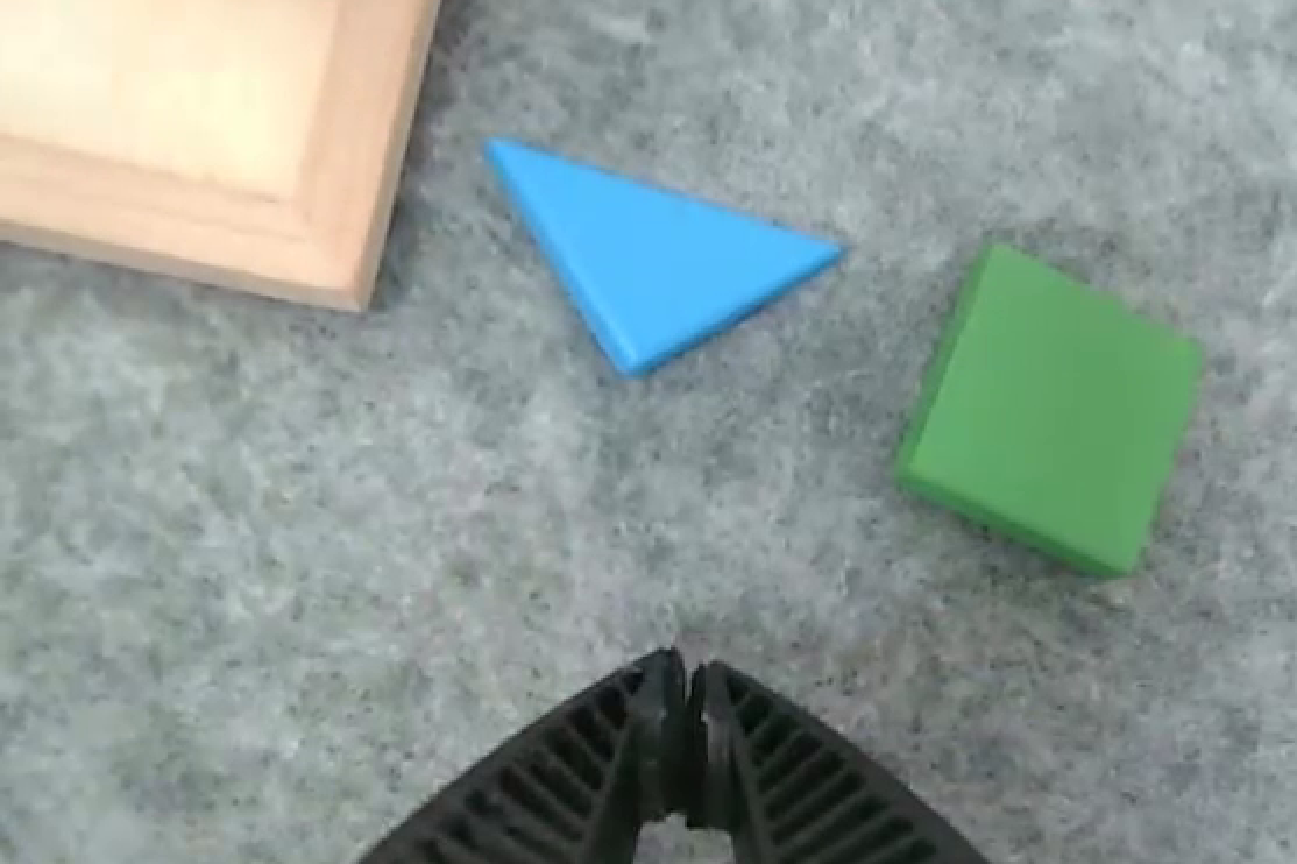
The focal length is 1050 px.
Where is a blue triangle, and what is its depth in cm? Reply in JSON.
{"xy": [653, 264], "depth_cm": 13.5}
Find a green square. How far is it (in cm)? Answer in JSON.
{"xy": [1053, 406], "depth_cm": 14.3}
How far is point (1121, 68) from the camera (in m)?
0.162
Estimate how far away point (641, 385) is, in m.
0.142
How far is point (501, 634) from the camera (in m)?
0.134
